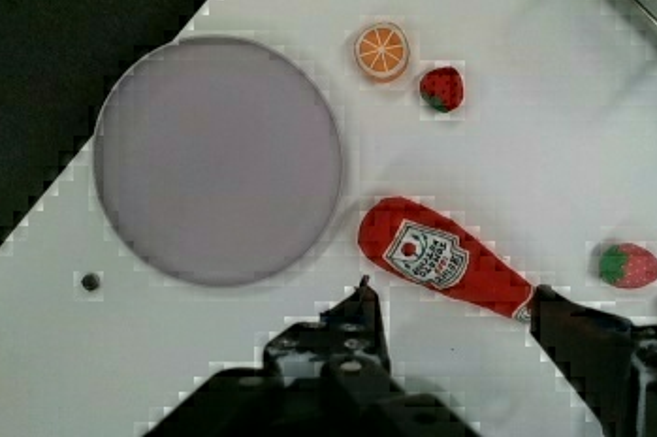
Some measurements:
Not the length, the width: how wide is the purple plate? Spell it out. nine inches
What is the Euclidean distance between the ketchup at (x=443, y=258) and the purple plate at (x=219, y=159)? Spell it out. nine inches
